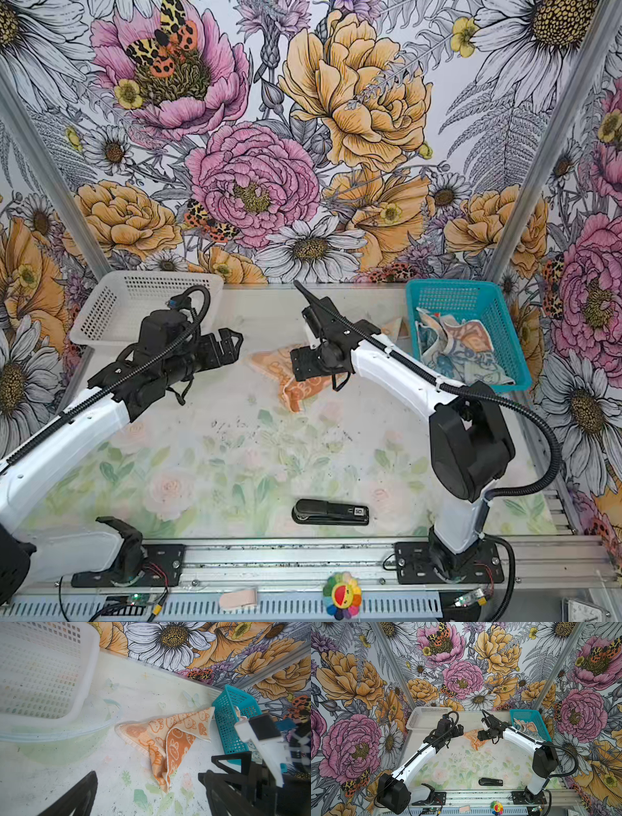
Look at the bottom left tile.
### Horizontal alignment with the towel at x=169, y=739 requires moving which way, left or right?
right

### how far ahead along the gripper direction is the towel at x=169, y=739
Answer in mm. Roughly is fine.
about 239 mm

